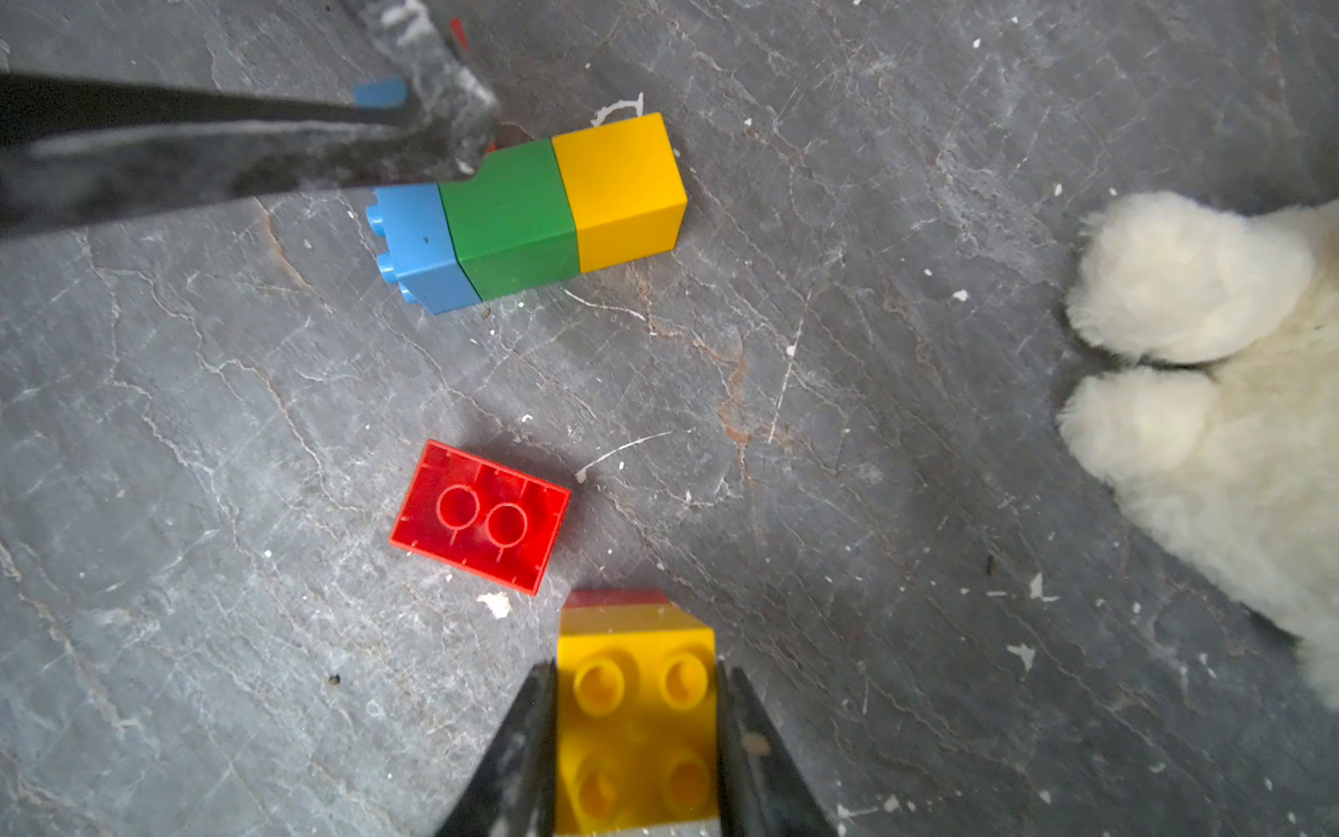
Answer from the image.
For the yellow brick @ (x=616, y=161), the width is 37 mm.
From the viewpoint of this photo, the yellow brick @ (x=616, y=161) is 154 mm away.
